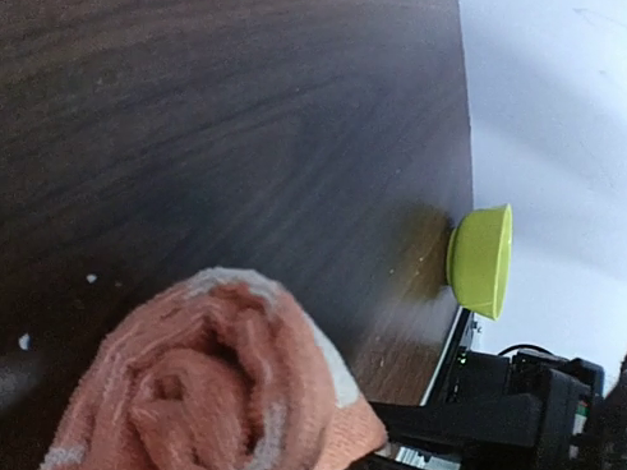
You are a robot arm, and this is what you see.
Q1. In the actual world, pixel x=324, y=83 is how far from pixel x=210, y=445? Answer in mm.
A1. 146 mm

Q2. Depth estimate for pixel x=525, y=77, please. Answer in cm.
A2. 43.1 cm

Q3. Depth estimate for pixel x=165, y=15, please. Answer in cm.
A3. 9.9 cm

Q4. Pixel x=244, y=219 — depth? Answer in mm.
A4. 136 mm

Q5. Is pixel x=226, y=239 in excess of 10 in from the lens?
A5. nope

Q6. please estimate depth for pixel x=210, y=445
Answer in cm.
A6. 7.0 cm

